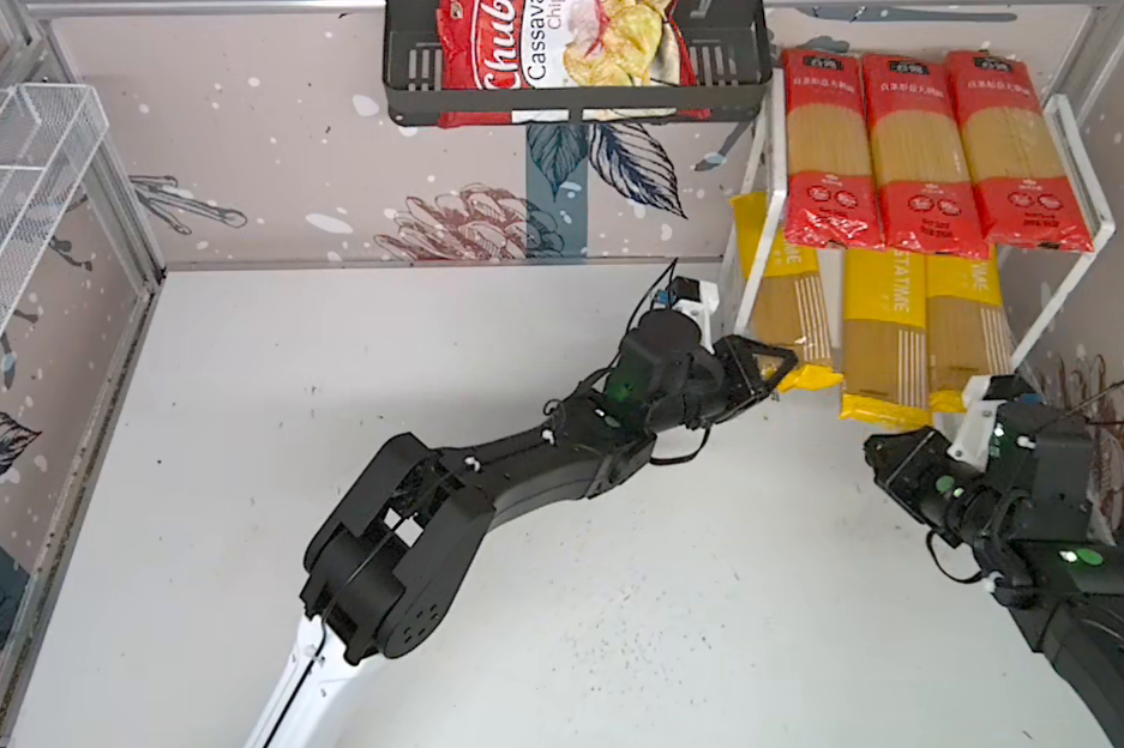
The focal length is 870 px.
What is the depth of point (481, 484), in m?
0.606
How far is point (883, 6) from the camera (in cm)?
100.2
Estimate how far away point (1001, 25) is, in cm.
100.6
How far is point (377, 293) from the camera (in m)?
1.247
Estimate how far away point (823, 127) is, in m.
0.851
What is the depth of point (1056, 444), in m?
0.611
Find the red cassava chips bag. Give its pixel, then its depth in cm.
(596, 18), 88.8 cm
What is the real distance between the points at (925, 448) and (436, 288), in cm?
71.9
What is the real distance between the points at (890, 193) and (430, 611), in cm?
56.0
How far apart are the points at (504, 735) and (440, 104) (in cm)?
63.9
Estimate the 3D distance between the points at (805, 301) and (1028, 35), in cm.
42.5
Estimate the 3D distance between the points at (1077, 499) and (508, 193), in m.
0.781
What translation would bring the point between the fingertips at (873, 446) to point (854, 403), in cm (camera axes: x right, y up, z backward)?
-1.2, 4.0, -1.6
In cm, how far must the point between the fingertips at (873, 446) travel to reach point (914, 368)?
10.4
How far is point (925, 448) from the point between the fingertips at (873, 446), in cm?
11.0
